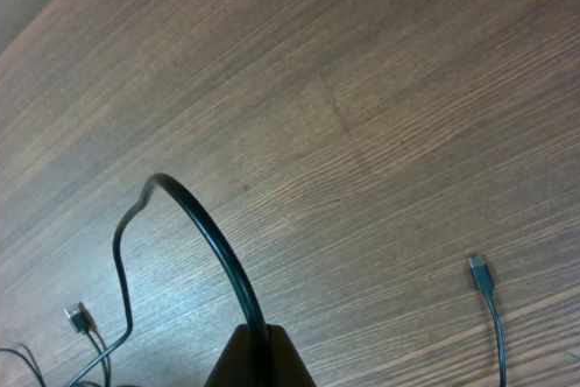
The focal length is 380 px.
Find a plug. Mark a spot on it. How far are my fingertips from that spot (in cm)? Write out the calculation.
Where the fingertips would meet: pixel (261, 343), depth ≈ 9.5 cm
Plug: pixel (77, 317), depth ≈ 39.1 cm
Ahead = object depth − fingertip depth = 39.1 − 9.5 = 29.6 cm
Right of the fingertips ≈ -19.2 cm
Down from the fingertips ≈ 8.3 cm
Straight-line distance = √(ahead² + right² + down²) = √(29.6² + (-19.2)² + 8.3²) = 36.2 cm
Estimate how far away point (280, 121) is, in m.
0.321
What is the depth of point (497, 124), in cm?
25.8
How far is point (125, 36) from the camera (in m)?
0.398
